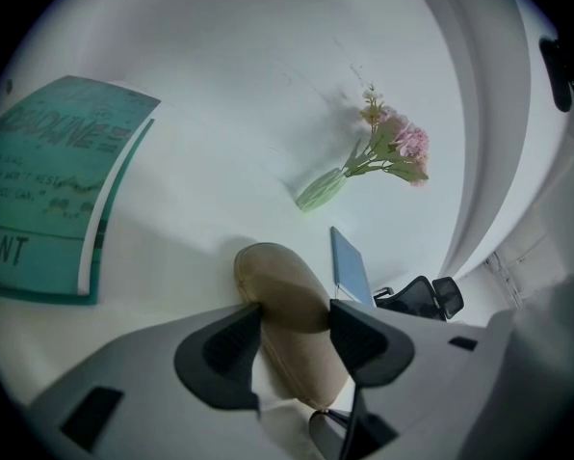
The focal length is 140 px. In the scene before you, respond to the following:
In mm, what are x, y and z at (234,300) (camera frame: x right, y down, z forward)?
(-49, 65, 123)

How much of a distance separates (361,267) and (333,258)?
14.0 cm

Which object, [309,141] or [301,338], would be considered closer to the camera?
[301,338]

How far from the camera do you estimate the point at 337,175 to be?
0.28m

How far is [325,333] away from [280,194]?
0.28 m

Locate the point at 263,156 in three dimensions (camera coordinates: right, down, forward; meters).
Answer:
(-0.054, -0.167, 0.310)

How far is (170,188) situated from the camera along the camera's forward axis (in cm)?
13.3

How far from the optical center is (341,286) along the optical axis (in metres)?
0.27

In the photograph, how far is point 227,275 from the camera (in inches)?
5.26

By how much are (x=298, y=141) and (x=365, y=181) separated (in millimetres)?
220

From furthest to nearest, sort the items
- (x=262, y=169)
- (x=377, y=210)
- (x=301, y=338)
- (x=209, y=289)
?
(x=377, y=210), (x=262, y=169), (x=209, y=289), (x=301, y=338)

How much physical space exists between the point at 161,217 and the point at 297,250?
7.61 inches

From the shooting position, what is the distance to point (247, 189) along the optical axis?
23.6cm

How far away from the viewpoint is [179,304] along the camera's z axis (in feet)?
0.29

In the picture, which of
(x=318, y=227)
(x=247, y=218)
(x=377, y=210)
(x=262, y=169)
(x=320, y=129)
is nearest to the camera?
(x=247, y=218)

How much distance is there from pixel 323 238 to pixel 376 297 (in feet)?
5.09

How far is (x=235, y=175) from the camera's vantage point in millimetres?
234

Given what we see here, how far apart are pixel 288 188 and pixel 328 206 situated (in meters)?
0.15

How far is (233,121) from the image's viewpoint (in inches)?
9.66

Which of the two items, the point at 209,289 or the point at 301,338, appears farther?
the point at 209,289

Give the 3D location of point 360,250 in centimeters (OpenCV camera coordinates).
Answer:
(35.8, 9.8, 65.2)

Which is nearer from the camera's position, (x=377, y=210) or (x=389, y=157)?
(x=389, y=157)

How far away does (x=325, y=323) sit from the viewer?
9.1cm
